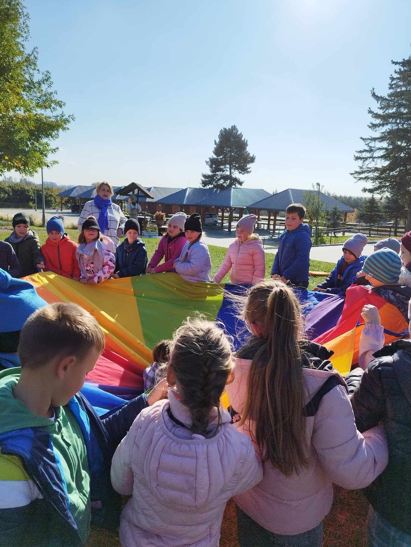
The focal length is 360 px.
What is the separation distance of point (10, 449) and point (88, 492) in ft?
1.37

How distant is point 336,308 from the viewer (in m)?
3.67

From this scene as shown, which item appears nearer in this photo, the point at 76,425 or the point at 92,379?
the point at 76,425

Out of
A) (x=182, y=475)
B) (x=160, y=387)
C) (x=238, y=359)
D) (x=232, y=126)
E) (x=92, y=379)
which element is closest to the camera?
(x=182, y=475)

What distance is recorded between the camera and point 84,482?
4.23 feet

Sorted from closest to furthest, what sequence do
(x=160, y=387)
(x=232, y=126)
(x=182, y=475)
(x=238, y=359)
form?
(x=182, y=475)
(x=238, y=359)
(x=160, y=387)
(x=232, y=126)

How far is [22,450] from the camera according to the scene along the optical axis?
40.6 inches

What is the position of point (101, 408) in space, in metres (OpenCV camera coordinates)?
(-0.61, 0.79, 2.12)

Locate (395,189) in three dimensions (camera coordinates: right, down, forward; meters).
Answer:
(14.81, -6.53, 28.41)

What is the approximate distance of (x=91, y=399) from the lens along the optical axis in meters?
2.18

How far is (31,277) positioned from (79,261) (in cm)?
53

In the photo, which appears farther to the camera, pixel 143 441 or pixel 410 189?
pixel 410 189

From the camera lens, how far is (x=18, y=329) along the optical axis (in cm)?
184

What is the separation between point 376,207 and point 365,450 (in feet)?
119

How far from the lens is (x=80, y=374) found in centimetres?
122

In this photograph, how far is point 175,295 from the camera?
4207 mm

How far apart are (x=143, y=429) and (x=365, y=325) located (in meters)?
1.57

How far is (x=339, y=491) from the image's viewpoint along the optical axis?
206 cm

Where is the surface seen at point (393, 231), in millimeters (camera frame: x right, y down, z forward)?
(15896, -3521, 30844)

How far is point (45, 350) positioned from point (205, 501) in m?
0.69

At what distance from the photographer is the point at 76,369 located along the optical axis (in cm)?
121

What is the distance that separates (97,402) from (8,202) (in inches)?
2290

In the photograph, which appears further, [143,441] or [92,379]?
[92,379]
